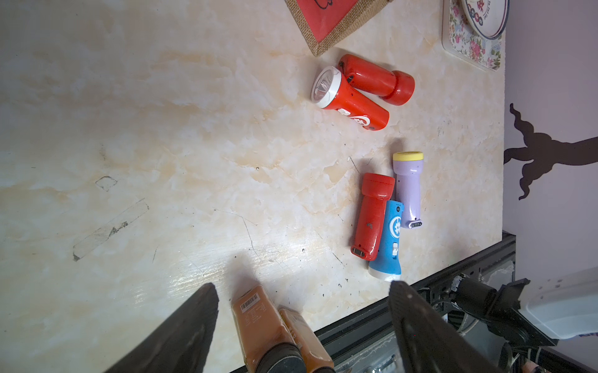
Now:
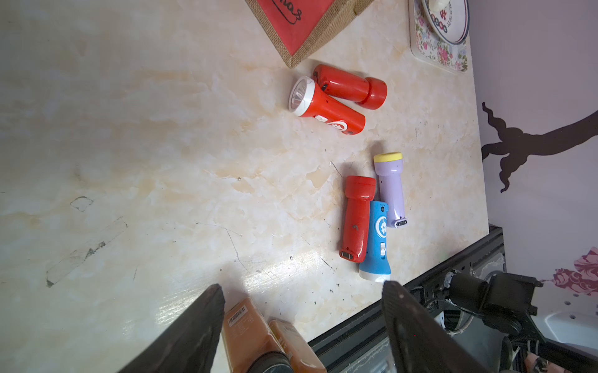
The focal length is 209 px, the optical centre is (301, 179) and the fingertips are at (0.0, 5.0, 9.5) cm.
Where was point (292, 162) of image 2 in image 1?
[311, 155]
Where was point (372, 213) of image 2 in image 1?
[388, 212]
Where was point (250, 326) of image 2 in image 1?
[263, 315]
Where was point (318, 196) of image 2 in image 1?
[334, 191]
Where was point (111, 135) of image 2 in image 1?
[135, 116]
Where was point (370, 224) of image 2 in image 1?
[385, 223]
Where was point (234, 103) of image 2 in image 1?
[256, 90]
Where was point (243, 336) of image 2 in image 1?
[255, 324]
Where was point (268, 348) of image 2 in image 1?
[280, 339]
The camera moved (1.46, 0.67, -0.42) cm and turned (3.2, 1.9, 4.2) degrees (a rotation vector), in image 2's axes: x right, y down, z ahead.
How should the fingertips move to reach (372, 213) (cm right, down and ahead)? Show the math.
In image 1: (388, 212)
Lens distortion: small, but non-square pixels can throw off triangulation
Depth ≈ 33.6 cm
Right of the camera ≈ 11.5 cm
Down from the camera ≈ 5.2 cm
From the fingertips = (right, down, depth) − fingertips = (11.5, 5.2, 33.6) − (0.0, 5.0, 9.5) = (11.5, 0.2, 24.1) cm
If I closed now, would that point be between the fingertips? no
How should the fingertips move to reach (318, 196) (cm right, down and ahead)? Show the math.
In image 1: (334, 191)
Lens distortion: small
Corrected for the turn = (334, 191) rotated by (-3.2, -1.9, -4.2) degrees = (328, 200)
Shift in x = 328 − 318 = 10 px
Pixels from centre = 328 − 301 = 27 px
Depth = (focal length × move right − pixels from centre × move ahead) / shift = (209 × 1.46 − 27 × (-0.42)) / 10 = (305.14 − (-11.34)) / 10 = 316.48 / 10 = 31.6 cm
Right of the camera = (x − centre x) × depth / focal length = (318 − 301) × 31.6 / 209 = 2.6 cm
Down from the camera = (y − centre y) × depth / focal length = (196 − 179) × 31.6 / 209 = 2.6 cm
From the fingertips = (right, down, depth) − fingertips = (2.6, 2.6, 31.6) − (0.0, 5.0, 9.5) = (2.6, -2.4, 22.1) cm
If I closed now, would that point be between the fingertips? no
